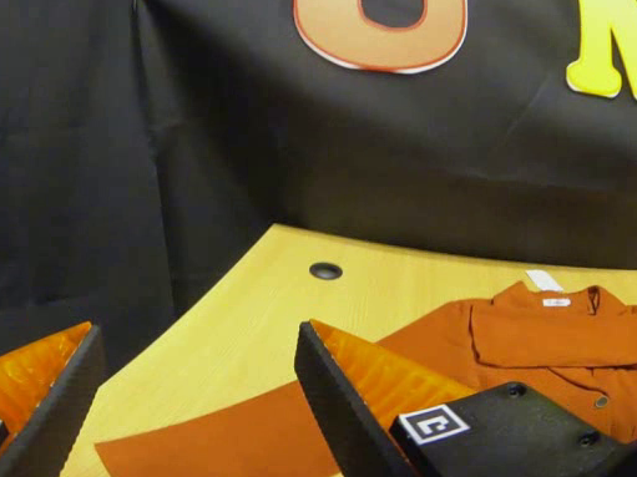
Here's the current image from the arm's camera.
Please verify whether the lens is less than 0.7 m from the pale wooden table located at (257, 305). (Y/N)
Y.
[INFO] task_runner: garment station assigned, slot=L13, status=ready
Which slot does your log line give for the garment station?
The log gives the slot as L13.
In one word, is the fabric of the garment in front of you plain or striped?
Plain
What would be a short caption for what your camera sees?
Rust-orange shirt on a table
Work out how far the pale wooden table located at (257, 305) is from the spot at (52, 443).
0.459 m.
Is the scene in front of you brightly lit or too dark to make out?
Brightly lit
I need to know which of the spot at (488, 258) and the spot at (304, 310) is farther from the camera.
The spot at (488, 258).
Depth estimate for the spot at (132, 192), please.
0.669 m.
